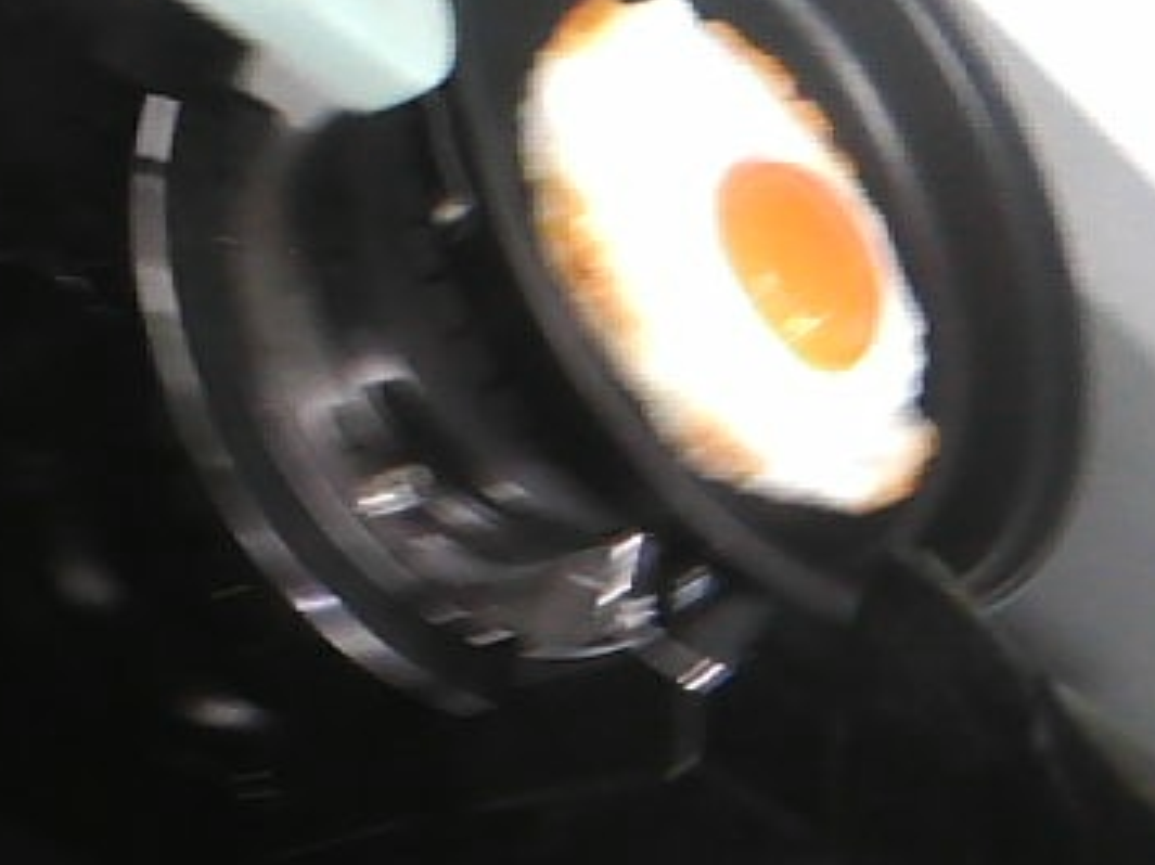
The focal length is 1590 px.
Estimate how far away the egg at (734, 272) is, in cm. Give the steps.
Real size ≈ 10.6 cm
Edges: (576, 7), (877, 509)
Size in pixels = √((877 - 576)² + (509 - 7)²) = 585 px
Distance from the camera = focal length × real size / size in pixels = 1590 × 10.6 / 585 = 28.8 cm
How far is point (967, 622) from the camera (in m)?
0.093
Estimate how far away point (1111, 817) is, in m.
0.079
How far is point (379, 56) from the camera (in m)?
0.198
